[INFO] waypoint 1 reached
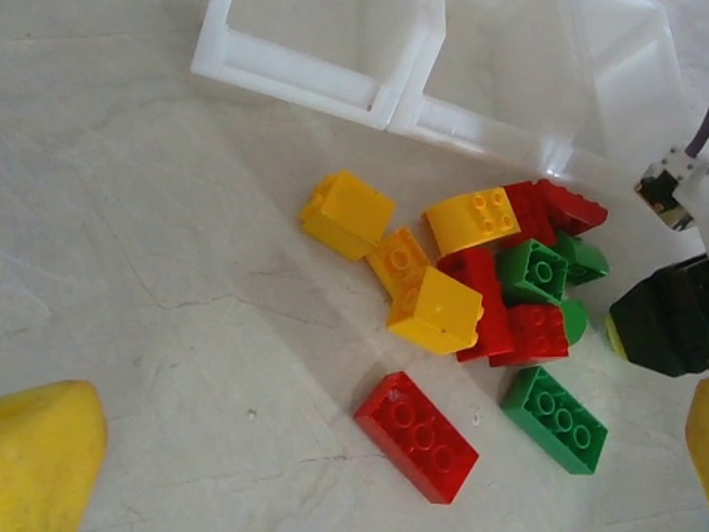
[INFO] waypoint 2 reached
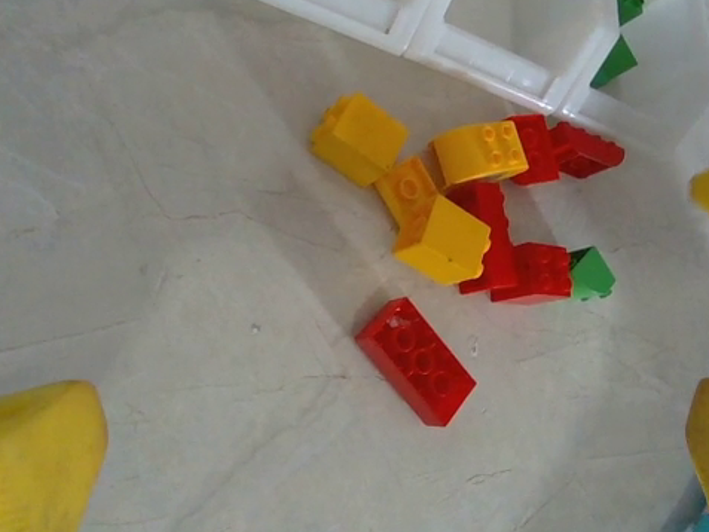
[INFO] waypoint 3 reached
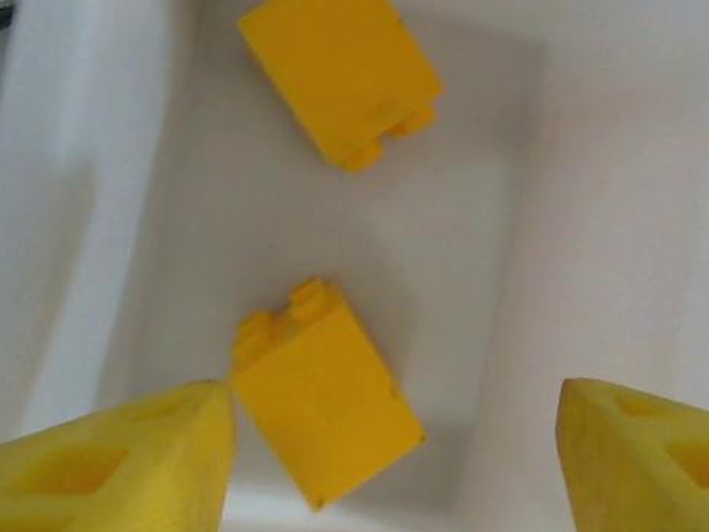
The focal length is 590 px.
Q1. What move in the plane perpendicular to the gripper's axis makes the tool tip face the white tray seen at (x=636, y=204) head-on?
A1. 4.9 cm right, 1.9 cm up.

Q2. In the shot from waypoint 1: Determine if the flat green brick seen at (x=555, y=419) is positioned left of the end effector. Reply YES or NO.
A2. NO.

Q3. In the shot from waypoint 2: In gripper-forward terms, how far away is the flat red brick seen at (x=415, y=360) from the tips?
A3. 16.9 cm.

